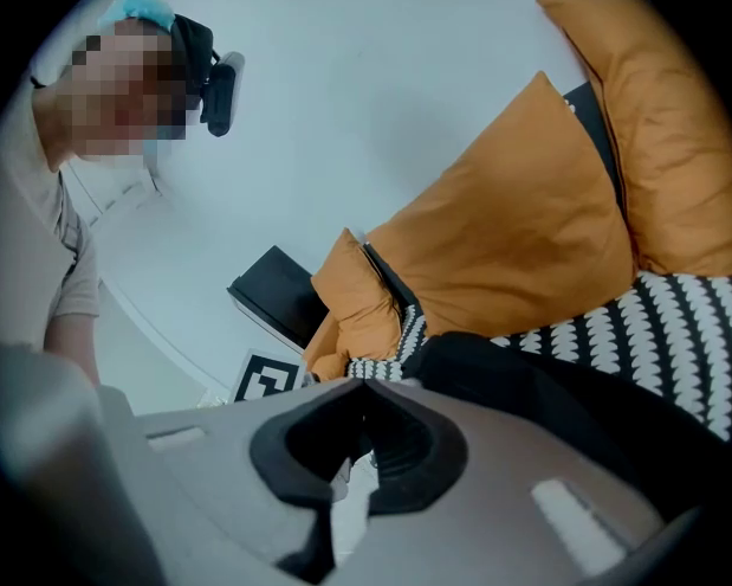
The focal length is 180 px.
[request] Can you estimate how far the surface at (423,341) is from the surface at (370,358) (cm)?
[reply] approx 21.0 centimetres
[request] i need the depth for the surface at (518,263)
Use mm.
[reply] Maybe 251 millimetres.
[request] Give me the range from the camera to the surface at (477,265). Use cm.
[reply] Estimated at 30.3 centimetres.
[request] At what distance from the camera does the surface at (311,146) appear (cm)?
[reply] That's 47.3 centimetres.
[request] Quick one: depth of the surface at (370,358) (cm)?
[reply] Somewhere near 61.9 centimetres.
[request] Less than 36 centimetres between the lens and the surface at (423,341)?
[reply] No.
